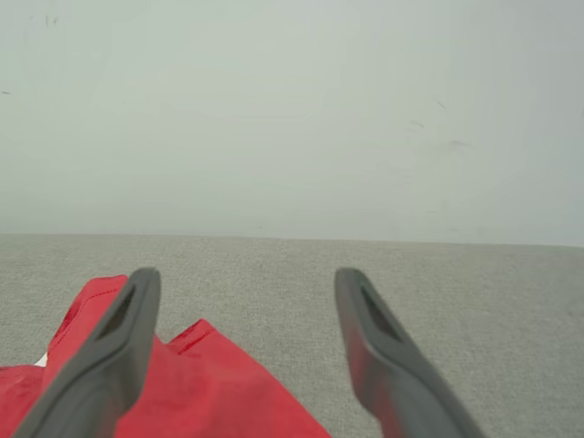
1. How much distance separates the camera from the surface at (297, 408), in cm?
26cm
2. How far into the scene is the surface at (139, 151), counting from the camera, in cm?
65cm
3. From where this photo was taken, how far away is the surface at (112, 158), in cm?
65cm
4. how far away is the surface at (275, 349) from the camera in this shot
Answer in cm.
33cm
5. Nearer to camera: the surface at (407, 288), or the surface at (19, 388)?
the surface at (19, 388)
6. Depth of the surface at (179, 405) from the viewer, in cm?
21cm
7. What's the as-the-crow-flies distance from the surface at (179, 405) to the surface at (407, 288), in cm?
26cm
